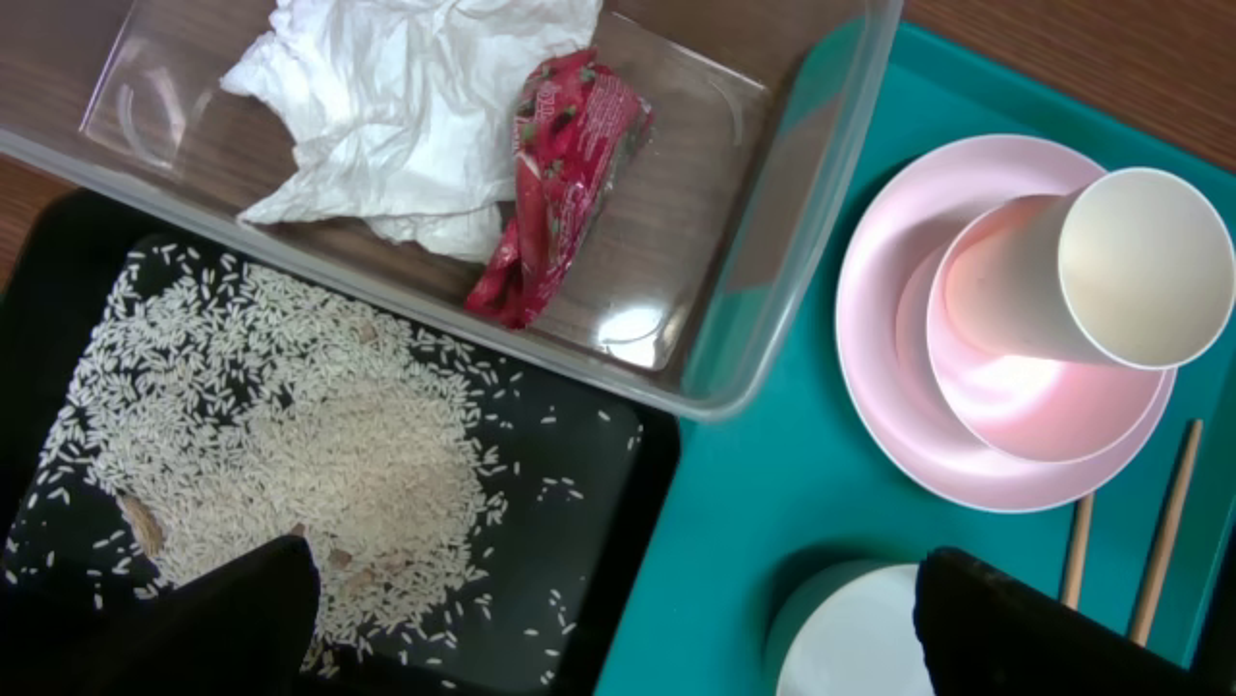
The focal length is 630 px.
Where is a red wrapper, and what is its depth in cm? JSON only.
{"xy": [562, 184], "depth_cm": 24.8}
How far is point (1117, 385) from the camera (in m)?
0.302
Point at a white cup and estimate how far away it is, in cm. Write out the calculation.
Pixel: (1111, 271)
Endpoints: (1056, 199), (1132, 366)
Size in pixels = √((1132 - 1056)² + (366 - 199)²) = 183 px
Real size ≈ 6.9 cm
Distance = focal length × real size / size in pixels = 630 × 6.9 / 183 = 23.8 cm
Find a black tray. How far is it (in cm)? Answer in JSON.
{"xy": [599, 482], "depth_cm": 30.3}
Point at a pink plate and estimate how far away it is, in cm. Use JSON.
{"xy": [908, 368], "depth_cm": 31.1}
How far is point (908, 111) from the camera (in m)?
0.329
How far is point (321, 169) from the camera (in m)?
0.251
